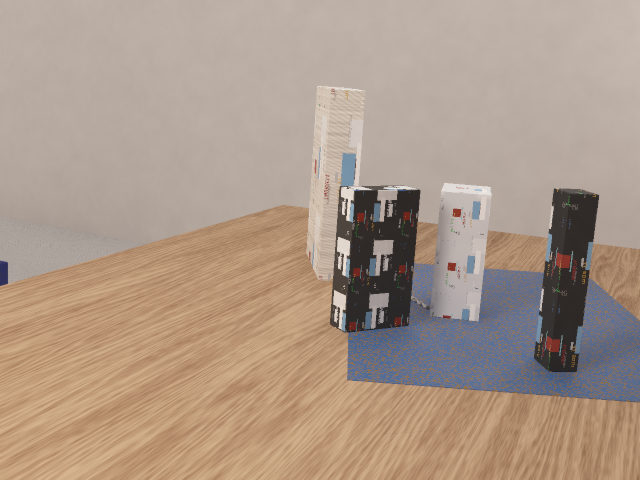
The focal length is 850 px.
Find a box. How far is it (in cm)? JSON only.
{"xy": [332, 169], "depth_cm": 128.1}
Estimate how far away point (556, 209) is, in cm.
95.3
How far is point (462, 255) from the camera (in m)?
1.130
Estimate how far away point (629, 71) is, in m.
4.051
